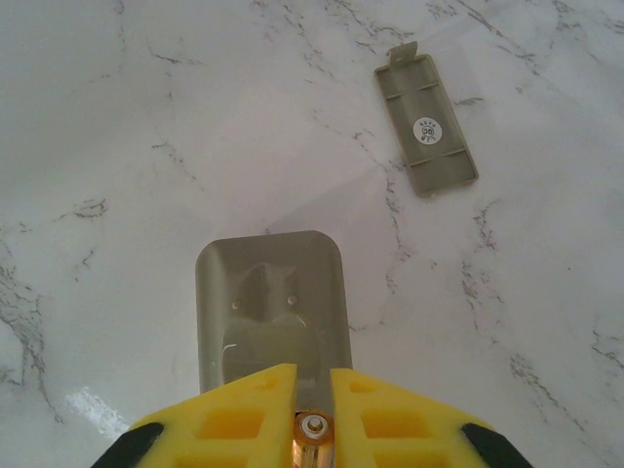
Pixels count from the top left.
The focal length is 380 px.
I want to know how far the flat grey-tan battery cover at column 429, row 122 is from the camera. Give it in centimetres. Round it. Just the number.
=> 15
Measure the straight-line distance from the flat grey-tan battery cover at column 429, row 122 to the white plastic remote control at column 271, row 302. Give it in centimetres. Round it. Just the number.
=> 9
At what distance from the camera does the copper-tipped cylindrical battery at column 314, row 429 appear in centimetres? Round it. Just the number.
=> 8
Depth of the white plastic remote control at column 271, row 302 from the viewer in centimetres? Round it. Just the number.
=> 12
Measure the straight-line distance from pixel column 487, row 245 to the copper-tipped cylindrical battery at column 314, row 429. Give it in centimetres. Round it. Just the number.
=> 9
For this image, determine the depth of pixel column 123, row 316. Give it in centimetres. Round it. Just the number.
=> 14
